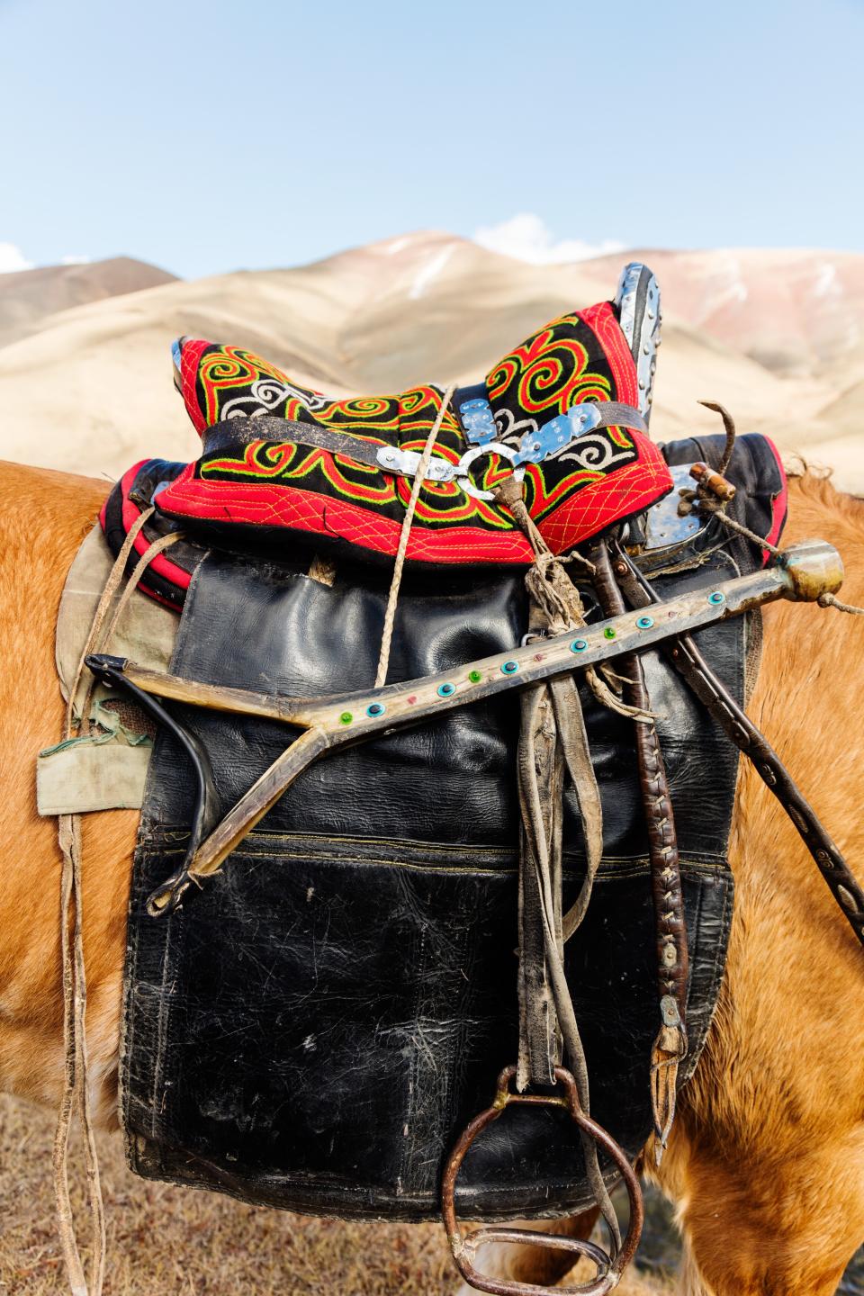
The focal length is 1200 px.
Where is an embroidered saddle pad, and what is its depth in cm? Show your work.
Location: (373, 497)
Opposite edges: (167, 481), (649, 442)
Apparent span = √((649 - 167)² + (481 - 442)²) = 484 px
Real span ≈ 38.6 cm
Depth = focal length · real span / apparent span = 1200 · 38.6 / 484 = 95.7 cm
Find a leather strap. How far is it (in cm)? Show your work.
Location: (662, 874)
Opposite edges: (605, 542), (657, 1159)
Apparent span = √((657 - 605)² + (1159 - 542)²) = 619 px
Real span ≈ 47.2 cm
Depth = focal length · real span / apparent span = 1200 · 47.2 / 619 = 91.5 cm
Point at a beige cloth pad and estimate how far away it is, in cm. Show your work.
Location: (117, 731)
Opposite edges: (91, 809), (99, 526)
Apparent span = √((99 - 91)² + (809 - 526)²) = 283 px
Real span ≈ 21.7 cm
Depth = focal length · real span / apparent span = 1200 · 21.7 / 283 = 92.0 cm
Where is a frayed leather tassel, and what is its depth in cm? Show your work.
Location: (666, 1074)
Opposite edges: (658, 1165), (671, 995)
Apparent span = √((671 - 658)² + (1165 - 995)²) = 170 px
Real span ≈ 13.3 cm
Depth = focal length · real span / apparent span = 1200 · 13.3 / 170 = 93.9 cm
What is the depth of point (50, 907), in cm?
92.3
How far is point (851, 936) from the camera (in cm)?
97.6
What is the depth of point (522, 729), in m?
0.898
